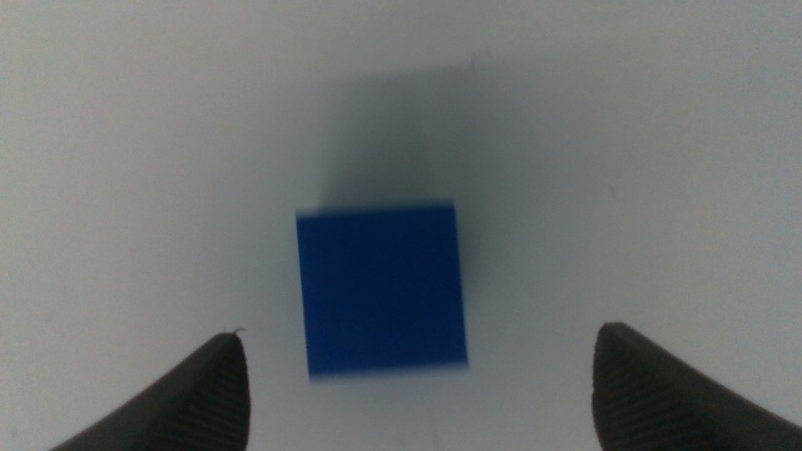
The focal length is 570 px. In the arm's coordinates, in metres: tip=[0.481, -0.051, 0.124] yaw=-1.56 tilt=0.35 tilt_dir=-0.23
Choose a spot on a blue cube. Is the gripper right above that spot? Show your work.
Blue cube: at (381, 291)
Spot straight below the gripper: (398, 319)
Gap right in the picture: about -0.005 m
Gap up in the picture: about 0.009 m
Picture right, in the arm's axes = (cos(yaw), sin(yaw)) = (cos(-1.56), sin(-1.56)) = (0.011, -1.000)
Picture up, in the arm's axes = (-sin(yaw), cos(yaw)) = (1.000, 0.011)
Move = gap right * picture right + gap up * picture up = -0.005 * (0.011, -1.000) + 0.009 * (1.000, 0.011) = (0.009, 0.005) m
New position = tip + move = (0.481, -0.051) + (0.009, 0.005) = (0.490, -0.046) m
Length of the move = sqrt(0.009^2 + 0.005^2) = 0.010 m
Lined up (within 0.02 m)? 0.010 < 0.02, so yes
